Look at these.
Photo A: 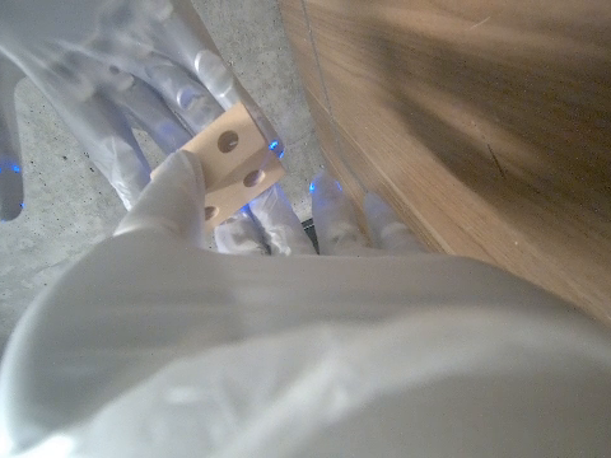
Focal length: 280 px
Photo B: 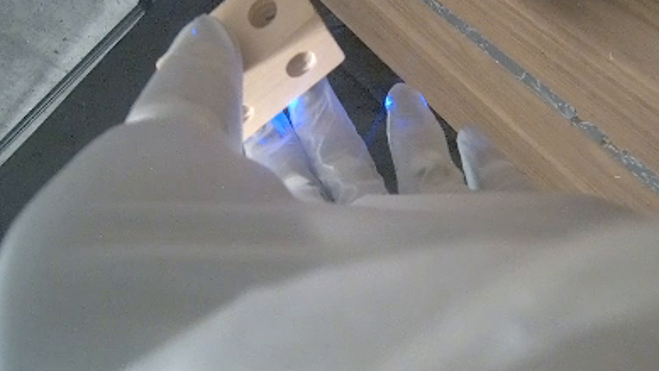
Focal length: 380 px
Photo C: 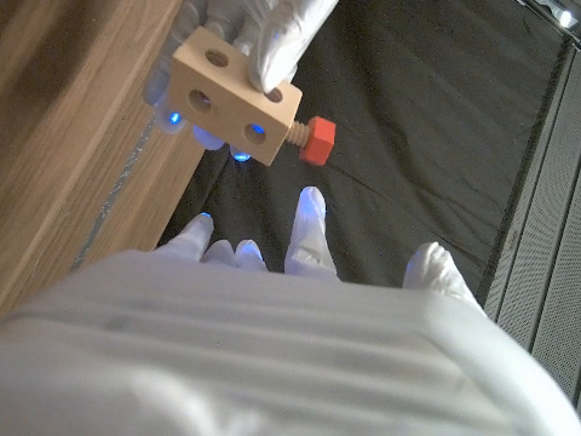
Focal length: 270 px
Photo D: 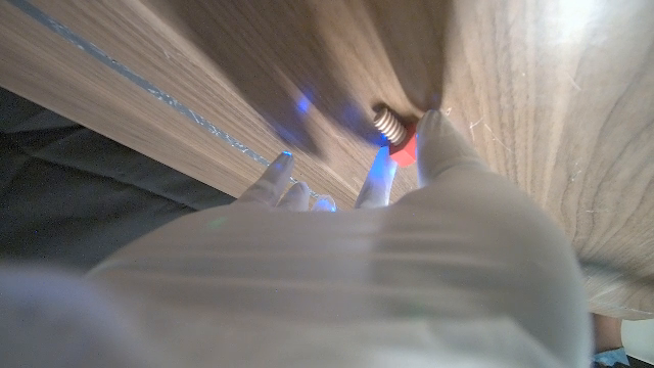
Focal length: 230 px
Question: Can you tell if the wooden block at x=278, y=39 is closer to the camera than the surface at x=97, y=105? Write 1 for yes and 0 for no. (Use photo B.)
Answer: 1

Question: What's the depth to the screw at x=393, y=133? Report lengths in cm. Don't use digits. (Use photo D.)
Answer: Fourteen centimetres.

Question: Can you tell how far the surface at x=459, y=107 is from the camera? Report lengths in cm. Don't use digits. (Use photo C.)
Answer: Seventy-nine centimetres.

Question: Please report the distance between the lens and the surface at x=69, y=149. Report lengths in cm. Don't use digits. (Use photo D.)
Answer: Thirty-two centimetres.

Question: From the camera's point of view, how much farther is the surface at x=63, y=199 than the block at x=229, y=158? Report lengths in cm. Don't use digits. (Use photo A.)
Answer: Fifty-five centimetres.

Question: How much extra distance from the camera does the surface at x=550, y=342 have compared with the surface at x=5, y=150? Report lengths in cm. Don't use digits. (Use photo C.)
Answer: One hundred one centimetres.

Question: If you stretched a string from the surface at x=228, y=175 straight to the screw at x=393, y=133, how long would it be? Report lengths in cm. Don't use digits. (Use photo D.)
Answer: Thirty centimetres.

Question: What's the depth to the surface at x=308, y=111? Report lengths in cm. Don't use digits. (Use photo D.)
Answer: Sixteen centimetres.

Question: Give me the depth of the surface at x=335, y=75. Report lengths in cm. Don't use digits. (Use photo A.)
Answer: Forty centimetres.

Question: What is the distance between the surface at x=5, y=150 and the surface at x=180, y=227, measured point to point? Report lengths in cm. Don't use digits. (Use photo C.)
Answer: Forty-two centimetres.

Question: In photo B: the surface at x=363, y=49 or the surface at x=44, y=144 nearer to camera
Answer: The surface at x=363, y=49.

